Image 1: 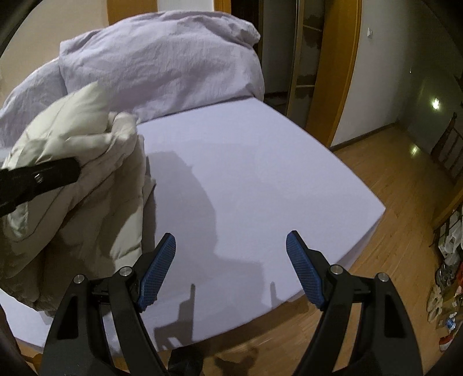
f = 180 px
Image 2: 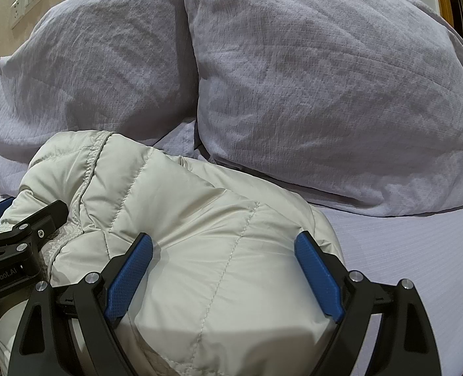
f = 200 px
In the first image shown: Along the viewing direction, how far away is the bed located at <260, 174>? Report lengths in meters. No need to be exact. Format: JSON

{"value_m": 0.29}

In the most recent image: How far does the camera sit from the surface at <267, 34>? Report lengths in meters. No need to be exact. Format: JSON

{"value_m": 0.13}

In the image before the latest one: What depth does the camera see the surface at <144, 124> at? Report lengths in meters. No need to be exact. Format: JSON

{"value_m": 0.42}

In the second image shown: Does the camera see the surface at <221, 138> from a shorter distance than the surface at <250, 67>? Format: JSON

{"value": false}

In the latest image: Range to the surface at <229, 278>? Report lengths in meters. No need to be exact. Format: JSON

{"value_m": 0.09}

